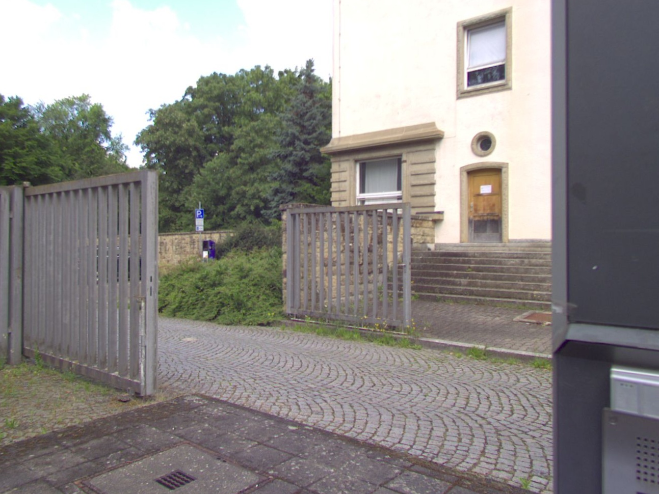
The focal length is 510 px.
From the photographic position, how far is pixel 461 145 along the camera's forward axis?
51.3 feet

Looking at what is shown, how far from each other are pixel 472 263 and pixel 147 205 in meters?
10.2

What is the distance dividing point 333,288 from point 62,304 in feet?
17.6

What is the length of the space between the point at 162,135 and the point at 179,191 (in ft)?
23.7

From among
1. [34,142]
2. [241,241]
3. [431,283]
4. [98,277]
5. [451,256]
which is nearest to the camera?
[98,277]

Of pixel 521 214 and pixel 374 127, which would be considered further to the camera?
pixel 374 127

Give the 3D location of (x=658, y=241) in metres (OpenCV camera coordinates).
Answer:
(7.60, -0.15, 13.07)

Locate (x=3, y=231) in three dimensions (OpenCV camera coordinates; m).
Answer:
(-4.01, -0.18, 5.79)

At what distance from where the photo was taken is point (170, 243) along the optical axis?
28608 mm

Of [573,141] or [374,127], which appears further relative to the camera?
[374,127]

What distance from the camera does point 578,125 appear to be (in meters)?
13.9

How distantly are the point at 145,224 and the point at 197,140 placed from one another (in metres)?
45.4

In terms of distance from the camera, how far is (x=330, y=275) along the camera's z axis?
984 cm

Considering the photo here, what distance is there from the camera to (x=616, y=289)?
35.7 ft

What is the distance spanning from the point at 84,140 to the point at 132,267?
7161 cm

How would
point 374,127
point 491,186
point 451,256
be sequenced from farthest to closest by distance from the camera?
point 374,127
point 491,186
point 451,256

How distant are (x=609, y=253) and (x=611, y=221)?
1.97m

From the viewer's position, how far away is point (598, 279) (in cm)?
1130

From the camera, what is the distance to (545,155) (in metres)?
14.4

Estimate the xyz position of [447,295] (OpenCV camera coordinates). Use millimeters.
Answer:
(2674, 1087, 12266)

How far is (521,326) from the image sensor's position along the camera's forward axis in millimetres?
9651

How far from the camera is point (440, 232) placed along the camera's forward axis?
1603cm
